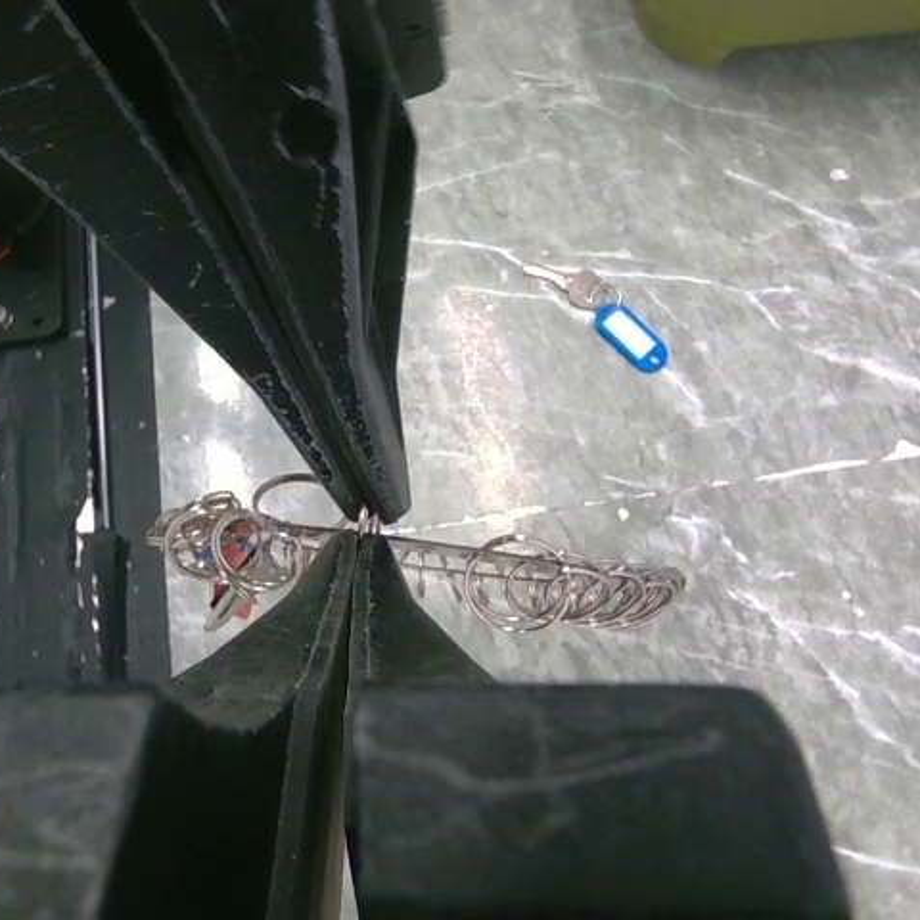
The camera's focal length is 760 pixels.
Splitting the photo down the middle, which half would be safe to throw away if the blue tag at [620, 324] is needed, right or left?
left
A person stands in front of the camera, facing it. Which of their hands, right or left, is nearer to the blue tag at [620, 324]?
left
